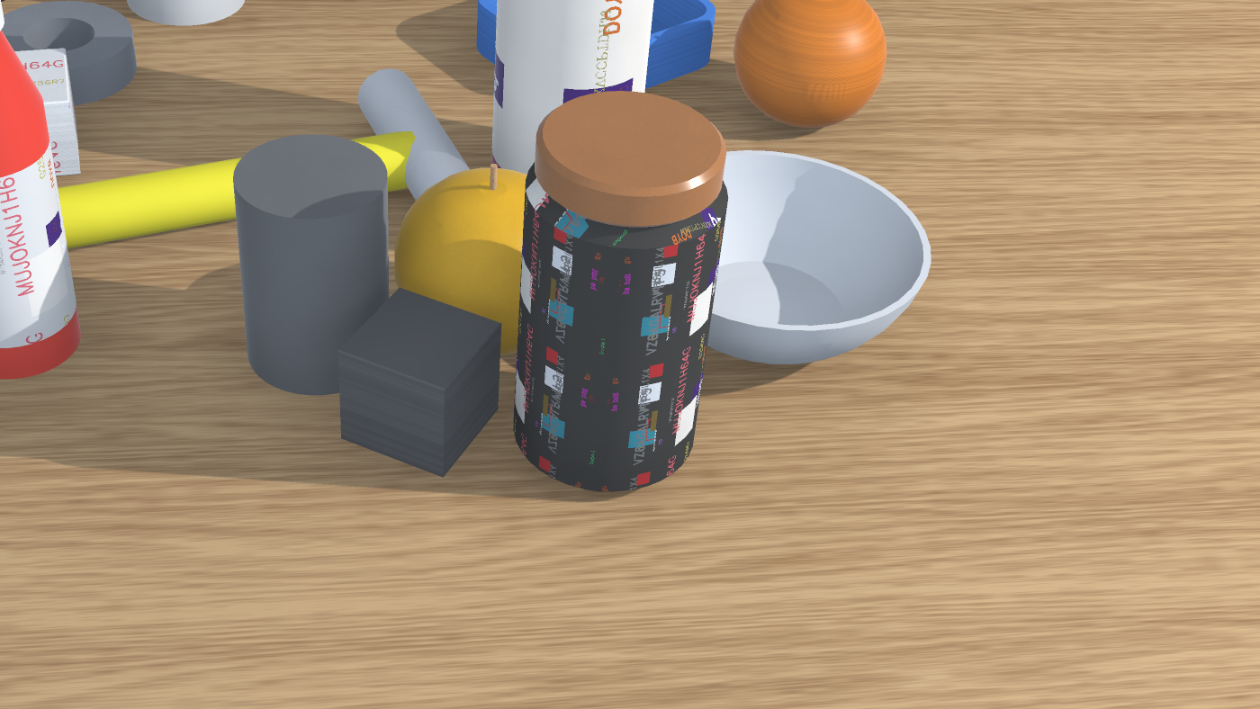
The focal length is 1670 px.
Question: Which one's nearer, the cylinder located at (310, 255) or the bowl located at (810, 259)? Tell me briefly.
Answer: The cylinder, I think.

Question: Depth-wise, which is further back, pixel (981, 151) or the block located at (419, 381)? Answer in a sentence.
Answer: Pixel (981, 151) is the more distant one.

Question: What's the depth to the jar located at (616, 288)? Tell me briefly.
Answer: 0.537 meters or so.

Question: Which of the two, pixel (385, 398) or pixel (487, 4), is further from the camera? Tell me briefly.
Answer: Pixel (487, 4), I'd say.

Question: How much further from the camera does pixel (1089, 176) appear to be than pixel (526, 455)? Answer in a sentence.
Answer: It's 0.191 meters farther away.

